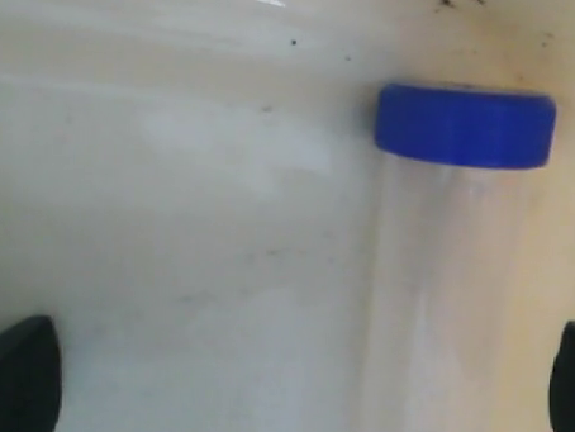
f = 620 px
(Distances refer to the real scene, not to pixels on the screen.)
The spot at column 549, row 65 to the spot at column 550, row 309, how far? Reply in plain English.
2.1 inches or so.

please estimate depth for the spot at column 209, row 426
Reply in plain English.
Around 5.4 inches.

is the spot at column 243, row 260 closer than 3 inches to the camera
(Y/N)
N

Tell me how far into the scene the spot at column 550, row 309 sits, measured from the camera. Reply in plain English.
Depth: 5.3 inches.

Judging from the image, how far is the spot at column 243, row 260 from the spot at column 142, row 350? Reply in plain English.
They're about 1.1 inches apart.

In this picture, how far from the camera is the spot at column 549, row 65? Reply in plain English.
4.5 inches or so.

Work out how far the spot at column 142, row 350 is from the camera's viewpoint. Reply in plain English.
Roughly 5.1 inches from the viewpoint.

